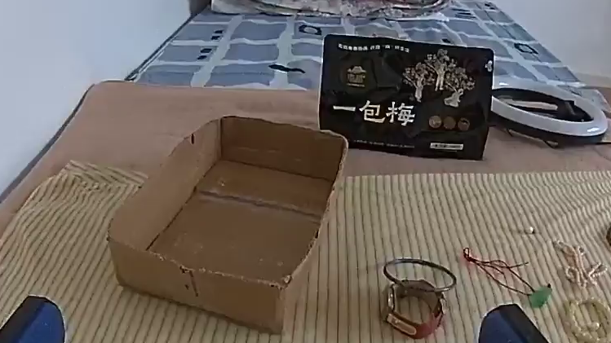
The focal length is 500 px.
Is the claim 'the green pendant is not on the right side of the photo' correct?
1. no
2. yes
1
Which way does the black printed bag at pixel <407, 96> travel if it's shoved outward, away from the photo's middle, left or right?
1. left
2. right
2
